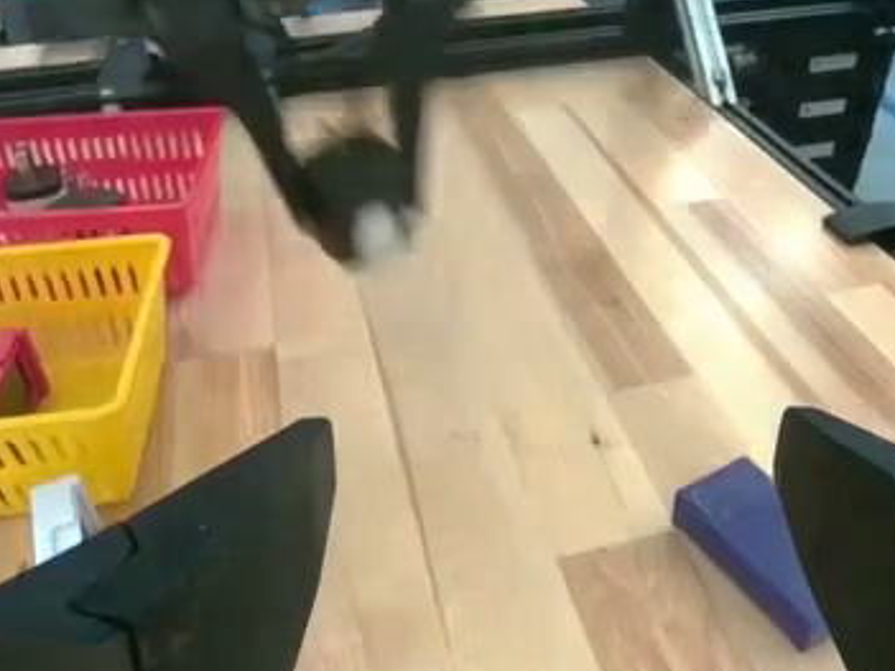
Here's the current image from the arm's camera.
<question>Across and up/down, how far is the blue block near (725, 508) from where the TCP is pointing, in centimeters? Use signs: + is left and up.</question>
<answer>[-7.0, -10.9]</answer>
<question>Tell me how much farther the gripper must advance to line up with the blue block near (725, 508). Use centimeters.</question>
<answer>14.5</answer>
